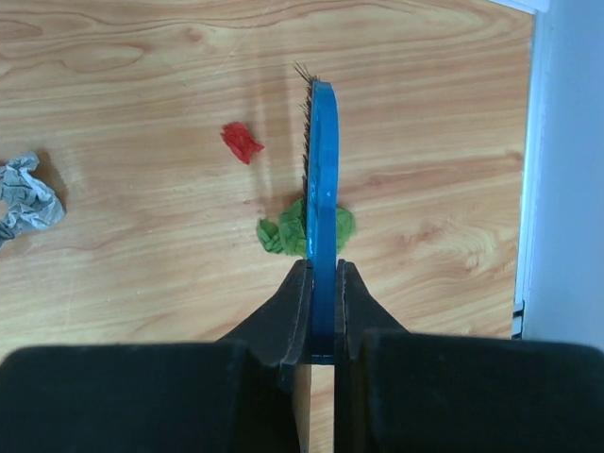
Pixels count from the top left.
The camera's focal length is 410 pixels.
measured depth of the grey scrap seen at (15, 203): 23.7 centimetres
the grey scrap seen at (15, 203) → the point at (82, 370) length: 25.1 centimetres
the point at (82, 370) depth from viewpoint: 3.4 centimetres
distance from camera to the point at (293, 158): 28.8 centimetres
how much farther the point at (163, 25) is than the point at (316, 327): 14.7 centimetres
depth to the point at (338, 60): 27.7 centimetres
